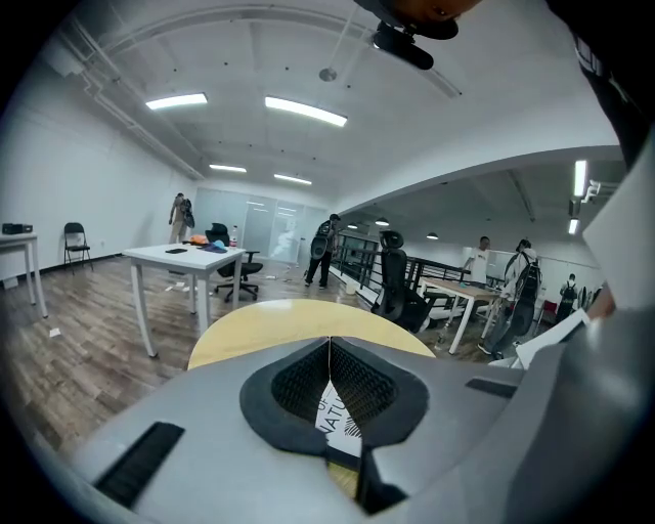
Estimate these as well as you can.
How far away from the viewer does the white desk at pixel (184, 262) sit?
Around 62.9 centimetres.
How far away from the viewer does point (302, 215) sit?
Around 559.4 centimetres.
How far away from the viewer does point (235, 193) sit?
Around 485.6 centimetres.
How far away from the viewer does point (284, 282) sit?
Around 318.7 centimetres.
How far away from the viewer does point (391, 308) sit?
Around 128.3 centimetres.
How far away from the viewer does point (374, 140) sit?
Around 313.0 centimetres.
